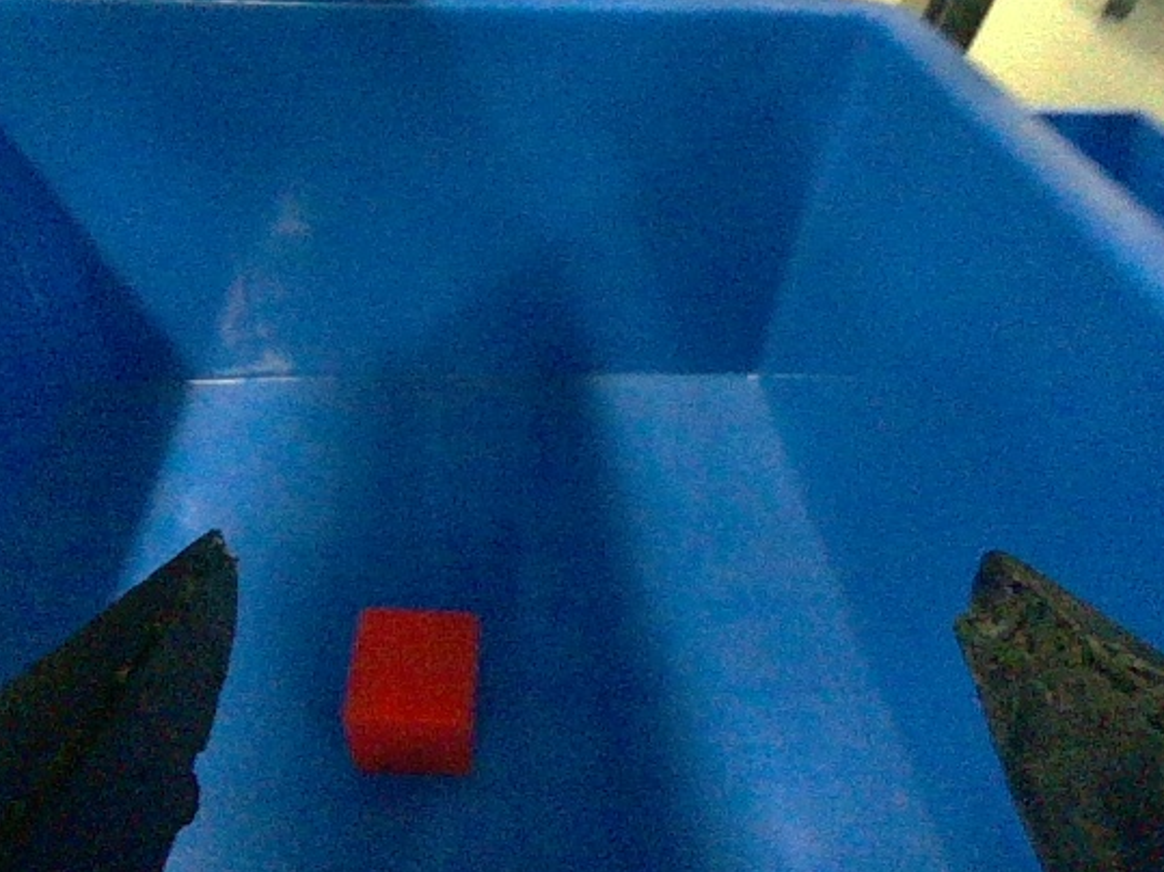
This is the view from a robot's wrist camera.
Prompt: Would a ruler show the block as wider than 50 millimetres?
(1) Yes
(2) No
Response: (2)

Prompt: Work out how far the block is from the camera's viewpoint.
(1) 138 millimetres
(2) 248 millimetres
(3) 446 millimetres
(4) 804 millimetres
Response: (2)

